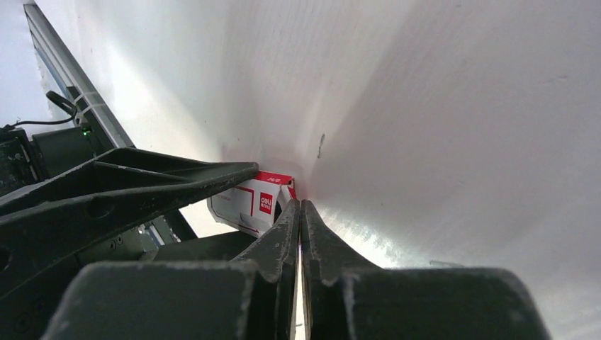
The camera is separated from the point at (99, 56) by 31.8cm.
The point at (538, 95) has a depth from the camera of 8.0cm.
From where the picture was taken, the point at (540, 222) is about 8.8cm away.
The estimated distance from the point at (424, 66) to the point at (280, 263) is 7.6cm.
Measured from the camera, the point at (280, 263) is 7.5cm away.
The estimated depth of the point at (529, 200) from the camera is 8.8cm.
